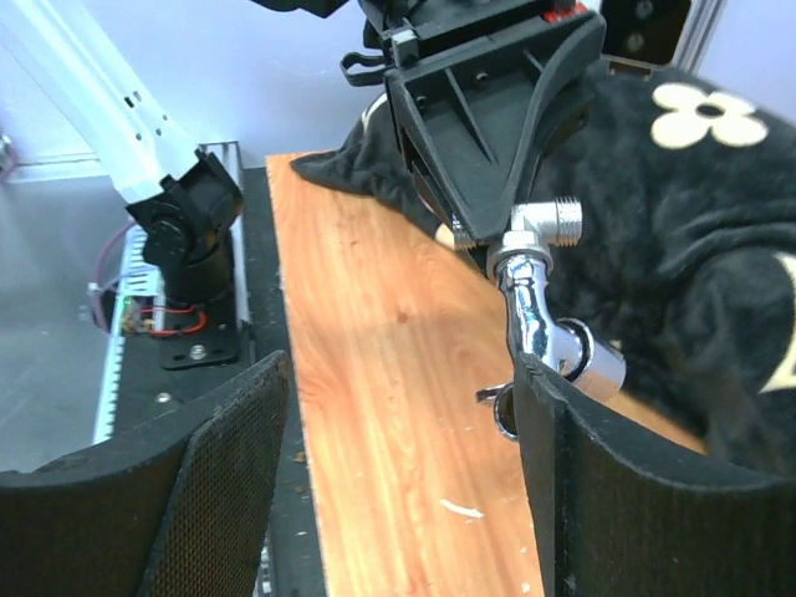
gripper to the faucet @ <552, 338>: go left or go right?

Right.

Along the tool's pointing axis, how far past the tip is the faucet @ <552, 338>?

1.1 in.

